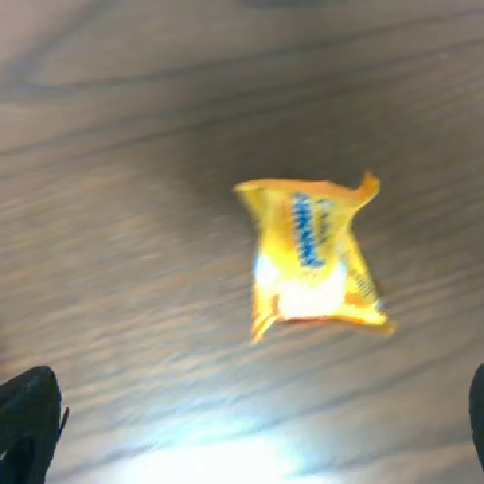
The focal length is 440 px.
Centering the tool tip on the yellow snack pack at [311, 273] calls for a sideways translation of 2.1 centimetres to the right.
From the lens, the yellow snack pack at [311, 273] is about 18.0 centimetres away.
